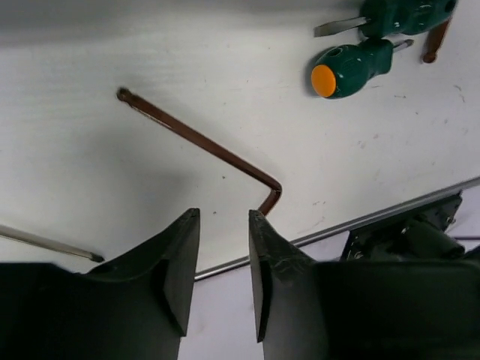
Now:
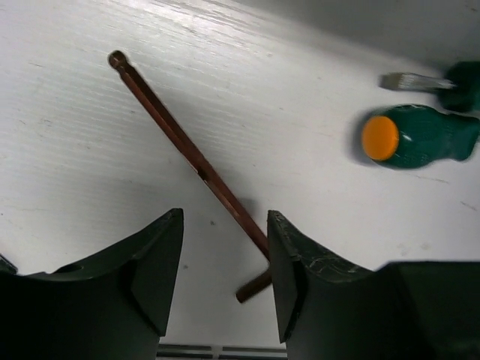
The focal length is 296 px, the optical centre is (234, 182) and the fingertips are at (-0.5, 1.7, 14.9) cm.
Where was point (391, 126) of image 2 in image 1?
[329, 70]
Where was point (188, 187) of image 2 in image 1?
[200, 159]
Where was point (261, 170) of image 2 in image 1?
[246, 129]
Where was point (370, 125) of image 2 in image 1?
[314, 73]
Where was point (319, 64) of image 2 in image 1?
[266, 38]
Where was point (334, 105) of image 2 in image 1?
[285, 63]
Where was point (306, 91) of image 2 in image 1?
[262, 61]
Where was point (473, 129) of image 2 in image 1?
[386, 49]
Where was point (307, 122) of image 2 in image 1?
[269, 83]
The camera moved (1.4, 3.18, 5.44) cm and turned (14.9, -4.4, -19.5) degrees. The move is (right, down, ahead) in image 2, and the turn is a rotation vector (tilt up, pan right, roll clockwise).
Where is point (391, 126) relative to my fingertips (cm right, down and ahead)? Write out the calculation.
Match in image 1: (329, 70)
Lens distortion: small
Without the rotation = (329, 70) rotated by (-14.9, 4.4, 19.5) degrees = (368, 189)
Disparity in y = 189 - 126 = 63 px
Pixels from centre = 189 - 182 = 7 px
Depth = (focal length * move down - pixels from centre * move ahead) / disparity = (296 * 3.18 - 7 * 5.44) / 63 = (941.28 - 38.08) / 63 = 903.2 / 63 = 14.3 cm
Right of the camera = (x - centre x) * depth / focal length = (391 - 234) * 14.3 / 296 = 7.6 cm
Down from the camera = (y - centre y) * depth / focal length = (126 - 182) * 14.3 / 296 = -2.7 cm
Offset = (right, down, depth) - fingertips = (7.6, -2.7, 14.3) - (-0.5, 1.7, 14.9) = (8.1, -4.4, -0.6) cm
Between the fingers? no
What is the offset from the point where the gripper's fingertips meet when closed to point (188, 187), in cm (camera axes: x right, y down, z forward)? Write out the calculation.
Match in image 1: (200, 159)
Lens distortion: small
Without the rotation = (200, 159) rotated by (-14.9, 4.4, 19.5) degrees = (219, 229)
Disparity in y = 229 - 187 = 42 px
Pixels from centre = 229 - 182 = 47 px
Depth = (focal length * move down - pixels from centre * move ahead) / disparity = (296 * 3.18 - 47 * 5.44) / 42 = (941.28 - 255.68) / 42 = 685.6 / 42 = 16.3 cm
Right of the camera = (x - centre x) * depth / focal length = (188 - 234) * 16.3 / 296 = -2.5 cm
Down from the camera = (y - centre y) * depth / focal length = (187 - 182) * 16.3 / 296 = 0.3 cm
Offset = (right, down, depth) - fingertips = (-2.5, 0.3, 16.3) - (-0.5, 1.7, 14.9) = (-2.0, -1.4, 1.4) cm
Between the fingers? no
